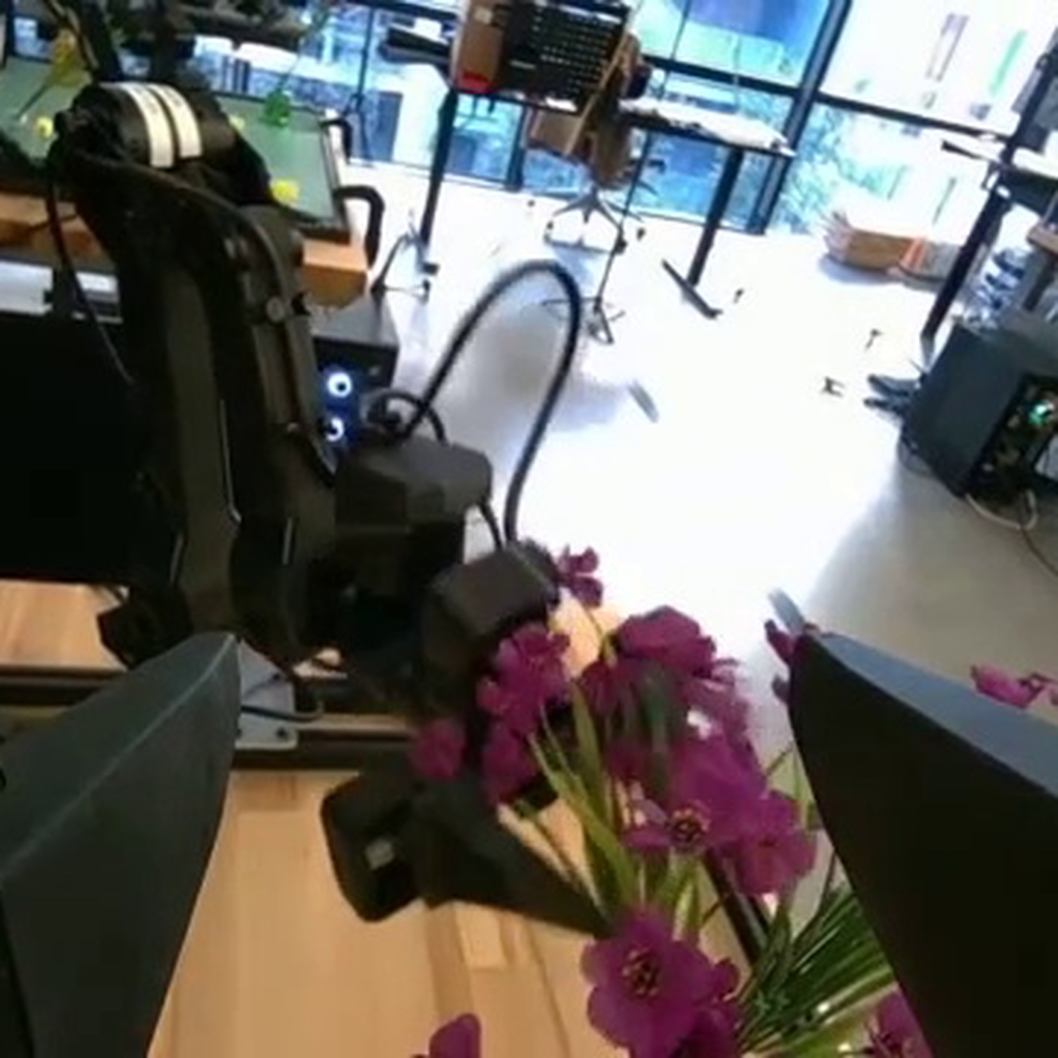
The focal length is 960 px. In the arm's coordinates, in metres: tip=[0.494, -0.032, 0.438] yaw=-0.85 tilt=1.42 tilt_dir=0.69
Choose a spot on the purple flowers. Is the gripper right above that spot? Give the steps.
Purple flowers: pixel (645, 777)
Where the gripper would land: below the image
Offset right in the image ≈ 0.099 m
Offset up in the image ≈ 0.179 m
Image right, in the arm's axes = (cos(yaw), sin(yaw)) = (cos(-0.85), sin(-0.85)) = (0.660, -0.751)
Image up, in the arm's axes = (-sin(yaw), cos(yaw)) = (0.751, 0.660)
Move = offset right × image right + offset up × image up = 0.099 × (0.660, -0.751) + 0.179 × (0.751, 0.660) = (0.200, 0.044) m
Target = tip + move = (0.494, -0.032) + (0.200, 0.044) = (0.694, 0.012) m
Distance to move = √(0.200² + 0.044²) = 0.205 m
Lined up (within 0.02 m)? 0.205 ≥ 0.02, so no
